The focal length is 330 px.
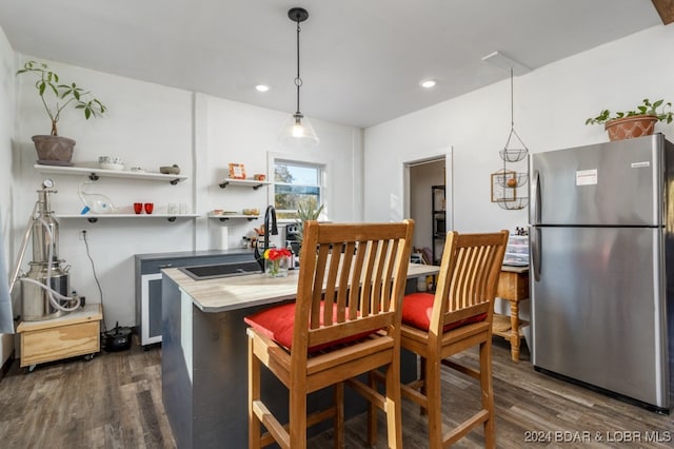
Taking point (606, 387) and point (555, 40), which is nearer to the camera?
point (606, 387)

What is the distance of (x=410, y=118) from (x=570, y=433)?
367 centimetres

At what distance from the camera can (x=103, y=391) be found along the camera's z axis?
2295 mm

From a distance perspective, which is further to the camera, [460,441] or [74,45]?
[74,45]

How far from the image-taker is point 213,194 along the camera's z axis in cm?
385

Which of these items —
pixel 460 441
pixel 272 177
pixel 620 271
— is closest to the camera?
pixel 460 441

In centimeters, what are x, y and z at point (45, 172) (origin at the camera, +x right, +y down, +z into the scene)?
(-260, -47, 296)

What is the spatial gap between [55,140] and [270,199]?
2.15 metres

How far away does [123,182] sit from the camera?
11.0ft

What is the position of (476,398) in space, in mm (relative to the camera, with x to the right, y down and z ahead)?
(933, 1165, 2211)

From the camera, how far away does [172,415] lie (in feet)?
5.93

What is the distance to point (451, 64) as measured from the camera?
10.1 ft

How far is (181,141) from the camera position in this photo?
3662 mm

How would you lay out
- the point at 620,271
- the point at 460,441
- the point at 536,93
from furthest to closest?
1. the point at 536,93
2. the point at 620,271
3. the point at 460,441

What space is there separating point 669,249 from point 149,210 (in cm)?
417

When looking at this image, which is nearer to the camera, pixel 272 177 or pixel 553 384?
pixel 553 384

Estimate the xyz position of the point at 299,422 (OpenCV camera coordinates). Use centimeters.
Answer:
(-13, 66, 111)

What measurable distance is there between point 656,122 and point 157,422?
3.94 meters

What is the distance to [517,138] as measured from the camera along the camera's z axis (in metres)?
3.30

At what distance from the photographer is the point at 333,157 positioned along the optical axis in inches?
193

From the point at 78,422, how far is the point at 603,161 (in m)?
3.64

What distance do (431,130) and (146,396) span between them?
3915 mm

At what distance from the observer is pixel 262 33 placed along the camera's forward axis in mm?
2535
